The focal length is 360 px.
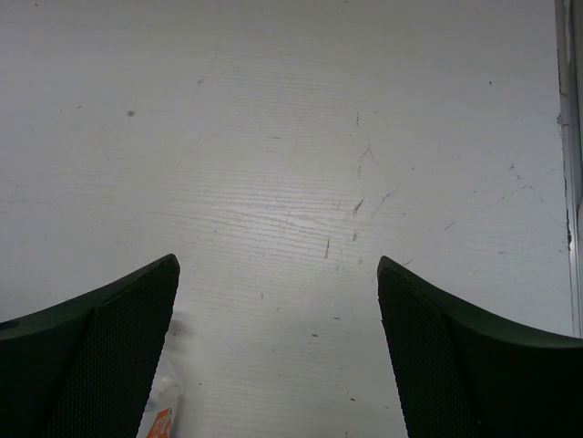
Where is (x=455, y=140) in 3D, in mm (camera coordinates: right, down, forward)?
(140, -72, 303)

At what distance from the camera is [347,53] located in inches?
13.11

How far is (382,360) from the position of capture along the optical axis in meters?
0.268

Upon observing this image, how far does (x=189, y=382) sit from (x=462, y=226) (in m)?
0.249

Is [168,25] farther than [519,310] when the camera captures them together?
Yes

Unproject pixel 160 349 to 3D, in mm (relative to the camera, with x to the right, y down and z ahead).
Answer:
(-48, 45, 130)

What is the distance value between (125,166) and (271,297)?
183 mm

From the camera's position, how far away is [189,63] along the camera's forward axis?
13.70 inches

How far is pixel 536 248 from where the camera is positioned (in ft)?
0.904

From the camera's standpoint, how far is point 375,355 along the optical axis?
0.269 m

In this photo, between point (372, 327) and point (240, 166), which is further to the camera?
point (240, 166)

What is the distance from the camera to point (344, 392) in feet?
0.870

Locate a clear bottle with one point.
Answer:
[160, 419]

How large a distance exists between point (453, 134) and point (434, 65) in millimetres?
70

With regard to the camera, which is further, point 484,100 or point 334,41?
point 334,41

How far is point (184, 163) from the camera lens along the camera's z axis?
323mm

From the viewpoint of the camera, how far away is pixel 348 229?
294 mm

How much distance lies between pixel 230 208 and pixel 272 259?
0.058 m
